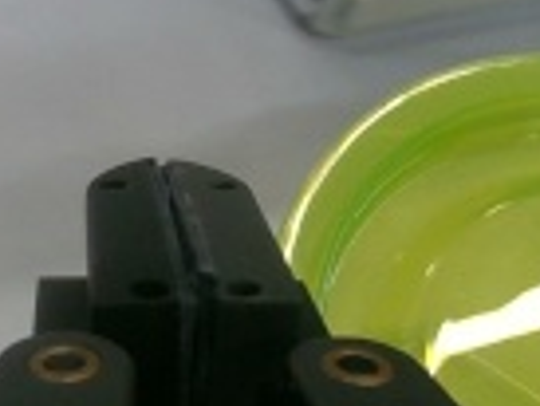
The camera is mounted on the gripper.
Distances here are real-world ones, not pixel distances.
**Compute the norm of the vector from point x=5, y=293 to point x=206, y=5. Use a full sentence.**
A string stretched from point x=5, y=293 to point x=206, y=5 would measure 3.6 in.

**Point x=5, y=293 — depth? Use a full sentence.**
Relative to the camera, point x=5, y=293 sits at a depth of 5.9 in.

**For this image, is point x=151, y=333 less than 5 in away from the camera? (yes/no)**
Yes.

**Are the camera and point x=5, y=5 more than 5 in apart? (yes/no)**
Yes.

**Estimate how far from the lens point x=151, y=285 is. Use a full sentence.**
As far as I can tell, point x=151, y=285 is 3.5 in from the camera.

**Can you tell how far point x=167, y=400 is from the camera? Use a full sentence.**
Point x=167, y=400 has a depth from the camera of 3.4 in.

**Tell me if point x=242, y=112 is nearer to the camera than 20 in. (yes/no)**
Yes.

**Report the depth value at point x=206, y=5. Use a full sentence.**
The camera sees point x=206, y=5 at a depth of 8.2 in.

